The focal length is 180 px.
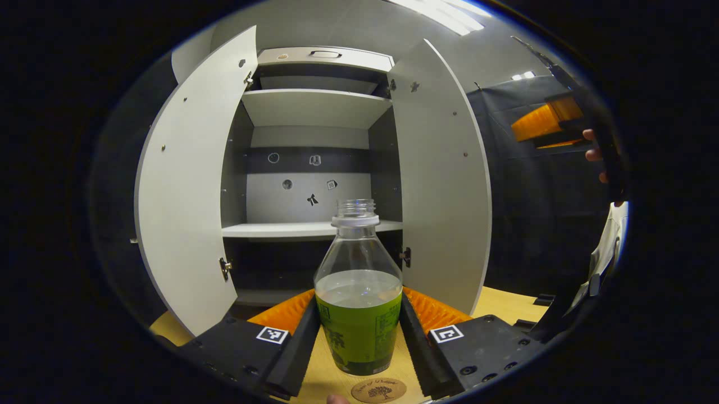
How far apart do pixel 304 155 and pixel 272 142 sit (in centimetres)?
14.8

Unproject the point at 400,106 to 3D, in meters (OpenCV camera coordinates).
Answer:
(0.125, -0.331, 0.457)

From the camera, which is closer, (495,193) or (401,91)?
(401,91)

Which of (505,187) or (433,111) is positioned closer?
(433,111)

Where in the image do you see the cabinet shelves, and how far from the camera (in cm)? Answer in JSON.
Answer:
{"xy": [308, 228], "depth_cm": 42.6}

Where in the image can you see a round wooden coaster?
(379, 390)

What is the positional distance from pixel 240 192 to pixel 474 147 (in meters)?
0.661

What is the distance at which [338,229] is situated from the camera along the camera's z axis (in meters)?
0.113

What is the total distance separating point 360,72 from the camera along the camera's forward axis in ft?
1.625

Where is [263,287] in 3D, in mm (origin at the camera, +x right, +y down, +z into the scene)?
(-277, 277, 419)

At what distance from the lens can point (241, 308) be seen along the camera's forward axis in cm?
34.0

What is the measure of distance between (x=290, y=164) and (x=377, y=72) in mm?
533

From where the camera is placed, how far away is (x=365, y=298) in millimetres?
91

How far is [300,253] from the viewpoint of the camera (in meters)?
0.619

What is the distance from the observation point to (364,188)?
74.5 centimetres

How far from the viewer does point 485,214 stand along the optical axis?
0.236 meters

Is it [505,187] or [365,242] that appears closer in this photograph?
[365,242]

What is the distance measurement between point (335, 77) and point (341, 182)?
0.493 m

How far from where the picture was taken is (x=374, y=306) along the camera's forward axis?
89mm
